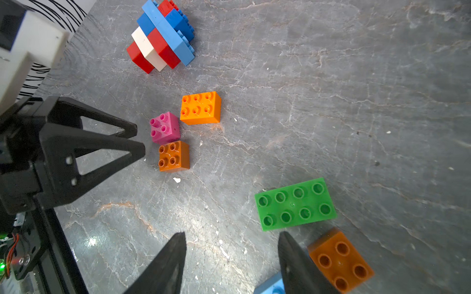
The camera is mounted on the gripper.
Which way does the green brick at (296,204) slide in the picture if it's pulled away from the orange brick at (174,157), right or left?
right
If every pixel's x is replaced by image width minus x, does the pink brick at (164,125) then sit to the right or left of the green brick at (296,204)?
right
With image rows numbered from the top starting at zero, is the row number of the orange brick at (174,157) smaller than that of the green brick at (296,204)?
yes
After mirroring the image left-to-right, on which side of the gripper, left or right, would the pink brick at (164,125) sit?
right
